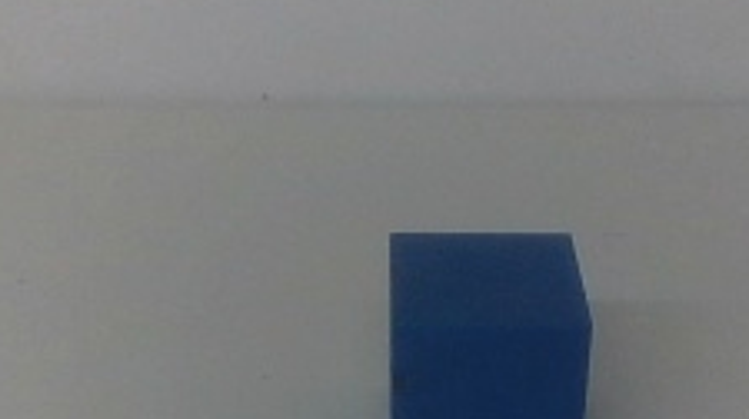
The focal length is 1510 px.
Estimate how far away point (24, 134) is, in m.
0.602
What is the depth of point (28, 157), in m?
0.583
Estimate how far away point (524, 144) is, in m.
0.595
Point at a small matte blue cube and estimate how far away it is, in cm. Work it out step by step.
Location: (491, 304)
Edge pixels: (394, 360), (587, 360)
Apparent size = 587 - 394 = 193 px
True size ≈ 4.8 cm
Distance = focal length × true size / apparent size = 1510 × 4.8 / 193 = 37.6 cm
